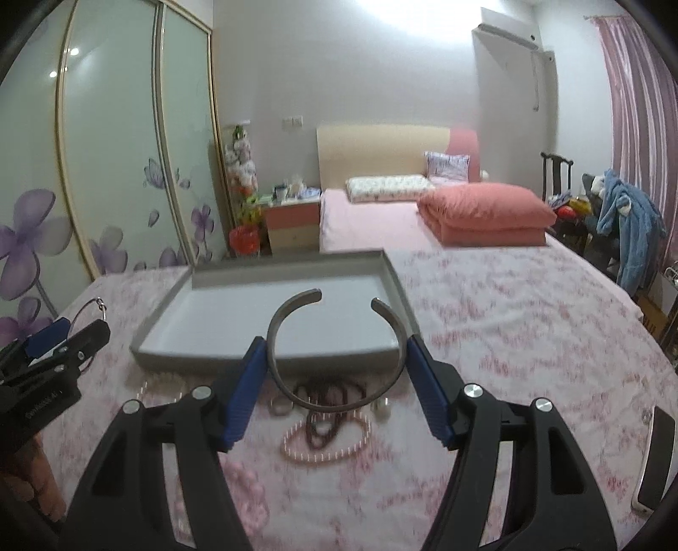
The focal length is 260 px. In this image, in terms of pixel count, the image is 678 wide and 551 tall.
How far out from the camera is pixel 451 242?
1.176m

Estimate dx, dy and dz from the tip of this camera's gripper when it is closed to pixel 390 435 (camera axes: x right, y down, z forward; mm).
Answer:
(42, 92, 51)

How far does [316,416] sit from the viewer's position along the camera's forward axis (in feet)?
0.656

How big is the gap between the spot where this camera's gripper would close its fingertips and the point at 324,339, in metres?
0.161

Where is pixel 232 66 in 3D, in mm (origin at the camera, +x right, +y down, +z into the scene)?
(-938, -1869, 1611)

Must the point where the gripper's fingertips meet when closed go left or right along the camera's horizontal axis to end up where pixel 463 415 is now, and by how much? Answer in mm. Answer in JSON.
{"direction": "right", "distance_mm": 37}

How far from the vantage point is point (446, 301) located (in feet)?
1.070

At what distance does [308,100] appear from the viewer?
72.52 inches

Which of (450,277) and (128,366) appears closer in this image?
(128,366)

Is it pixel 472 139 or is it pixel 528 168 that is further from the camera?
pixel 528 168

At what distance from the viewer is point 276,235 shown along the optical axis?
208.2cm

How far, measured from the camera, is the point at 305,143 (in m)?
2.032

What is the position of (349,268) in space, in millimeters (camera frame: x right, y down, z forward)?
(18, -13, 402)

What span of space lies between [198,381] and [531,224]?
1452 millimetres

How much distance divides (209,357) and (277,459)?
114 millimetres

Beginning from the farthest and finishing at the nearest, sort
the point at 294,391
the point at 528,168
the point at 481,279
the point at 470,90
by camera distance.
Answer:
the point at 528,168
the point at 470,90
the point at 481,279
the point at 294,391

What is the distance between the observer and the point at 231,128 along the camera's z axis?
183.6cm

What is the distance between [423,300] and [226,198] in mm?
2277

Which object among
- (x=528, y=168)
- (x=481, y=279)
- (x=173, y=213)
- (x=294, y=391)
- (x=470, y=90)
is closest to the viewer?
(x=294, y=391)

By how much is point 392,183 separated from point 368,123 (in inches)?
24.60

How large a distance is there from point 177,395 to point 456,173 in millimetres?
2353

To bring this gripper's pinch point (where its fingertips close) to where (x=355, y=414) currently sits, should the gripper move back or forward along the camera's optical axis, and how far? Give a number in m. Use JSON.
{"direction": "forward", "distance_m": 0.071}

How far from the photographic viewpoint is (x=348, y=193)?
75.32 inches

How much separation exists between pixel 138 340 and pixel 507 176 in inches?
117.72

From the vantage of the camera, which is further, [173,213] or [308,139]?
[308,139]

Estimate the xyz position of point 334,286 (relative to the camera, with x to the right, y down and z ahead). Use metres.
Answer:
(-0.005, 0.015, 0.376)

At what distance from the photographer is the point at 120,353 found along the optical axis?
0.261 meters
